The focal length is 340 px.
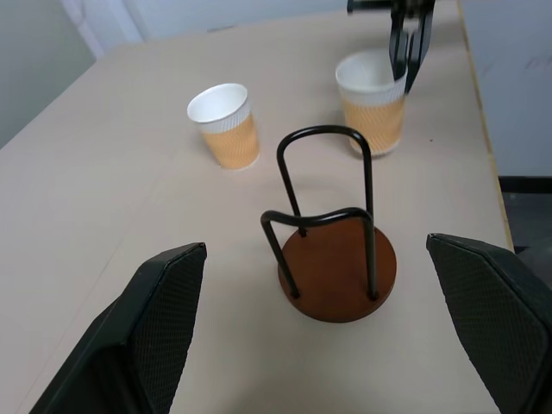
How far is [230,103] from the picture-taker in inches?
15.08

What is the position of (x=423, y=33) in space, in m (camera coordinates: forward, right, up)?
(0.302, 0.132, 0.158)

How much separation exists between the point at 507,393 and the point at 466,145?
1.095 ft

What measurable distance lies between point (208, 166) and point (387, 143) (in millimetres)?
211

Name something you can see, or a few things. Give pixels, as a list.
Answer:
- holder (332, 234)

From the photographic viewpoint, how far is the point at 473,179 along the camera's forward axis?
1.056ft

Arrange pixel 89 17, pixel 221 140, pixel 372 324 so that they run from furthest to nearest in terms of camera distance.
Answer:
1. pixel 89 17
2. pixel 221 140
3. pixel 372 324

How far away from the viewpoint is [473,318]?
8.1 centimetres

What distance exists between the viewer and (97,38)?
0.855 meters

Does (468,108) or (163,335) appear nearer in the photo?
(163,335)

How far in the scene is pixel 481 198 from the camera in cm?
30.7

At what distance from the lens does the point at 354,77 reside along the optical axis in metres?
0.350

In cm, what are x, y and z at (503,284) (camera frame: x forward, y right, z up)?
(6.9, 4.7, -1.6)

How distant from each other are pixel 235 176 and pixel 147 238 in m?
0.119

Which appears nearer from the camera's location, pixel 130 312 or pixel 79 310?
pixel 130 312

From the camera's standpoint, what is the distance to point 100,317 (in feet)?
0.221

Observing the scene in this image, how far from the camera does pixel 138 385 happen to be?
0.063 m

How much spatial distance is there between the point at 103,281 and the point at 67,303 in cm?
3.9
